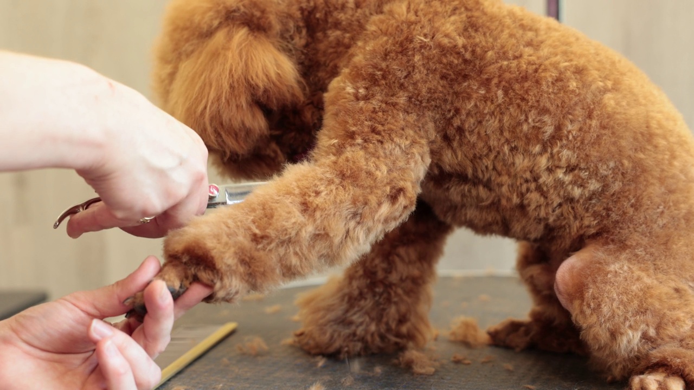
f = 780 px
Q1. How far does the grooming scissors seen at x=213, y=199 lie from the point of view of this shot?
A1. 49.8 centimeters

